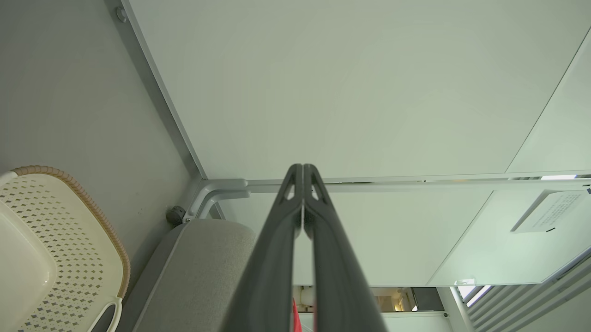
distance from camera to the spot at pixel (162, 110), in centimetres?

Around 74.1 cm

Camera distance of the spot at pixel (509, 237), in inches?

Around 43.2 in

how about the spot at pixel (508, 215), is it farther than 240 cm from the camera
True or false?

False

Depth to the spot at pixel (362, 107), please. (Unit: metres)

Around 0.661 m

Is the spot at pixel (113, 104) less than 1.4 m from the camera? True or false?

True

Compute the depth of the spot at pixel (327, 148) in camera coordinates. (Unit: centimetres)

Around 75.7 cm

